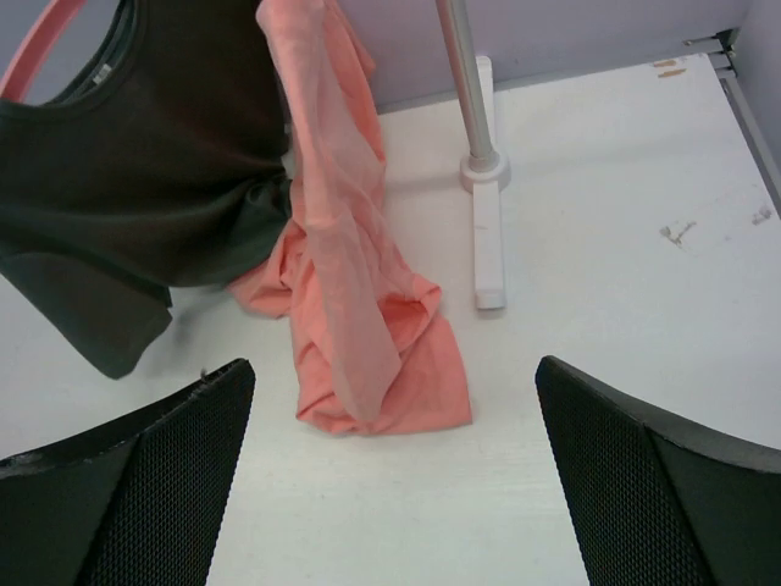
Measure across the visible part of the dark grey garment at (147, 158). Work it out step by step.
Physical span ≈ 25.0 cm
Edge pixels: (79, 76), (242, 272)
Span in the image = √((242 - 79)² + (272 - 76)²) = 255 px
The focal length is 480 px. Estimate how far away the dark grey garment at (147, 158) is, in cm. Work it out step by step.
Depth = focal length · physical span / span in the image = 480 · 25.0 / 255 = 47.1 cm
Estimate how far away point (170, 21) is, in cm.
44.7
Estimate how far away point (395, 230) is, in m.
0.577
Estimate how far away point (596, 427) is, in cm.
10.8
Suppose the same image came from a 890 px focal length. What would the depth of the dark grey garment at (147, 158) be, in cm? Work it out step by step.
Depth = focal length · physical span / span in the image = 890 · 25.0 / 255 = 87.3 cm
